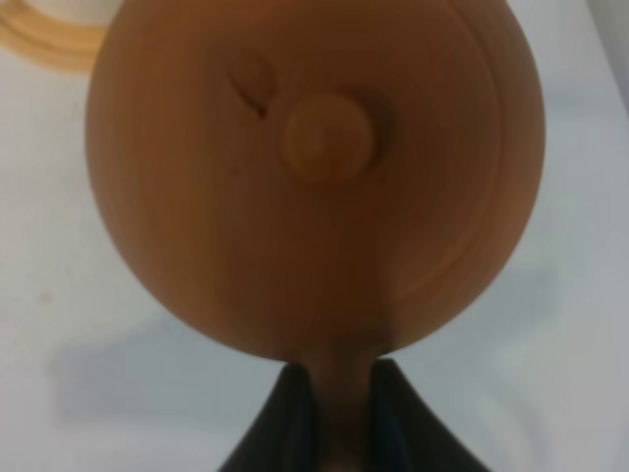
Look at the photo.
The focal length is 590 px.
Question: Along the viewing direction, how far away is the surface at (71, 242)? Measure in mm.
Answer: 174

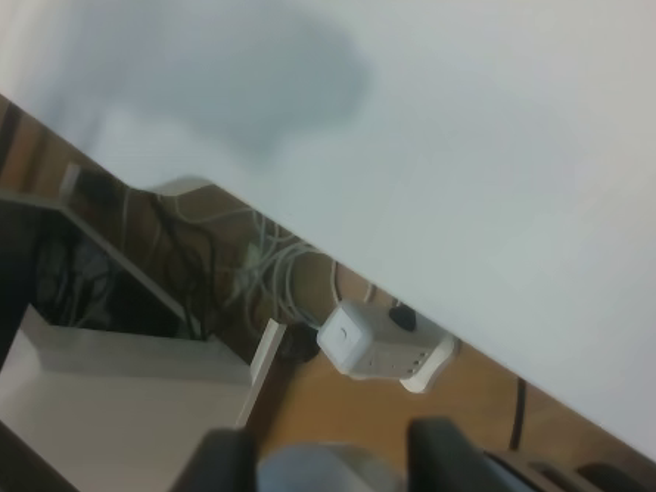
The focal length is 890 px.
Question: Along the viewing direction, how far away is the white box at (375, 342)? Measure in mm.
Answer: 836

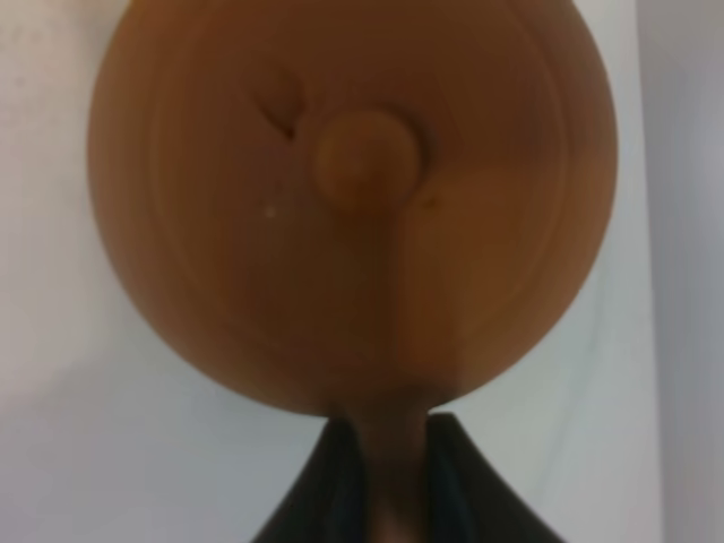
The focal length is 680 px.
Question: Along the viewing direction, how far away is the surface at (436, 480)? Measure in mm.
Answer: 97

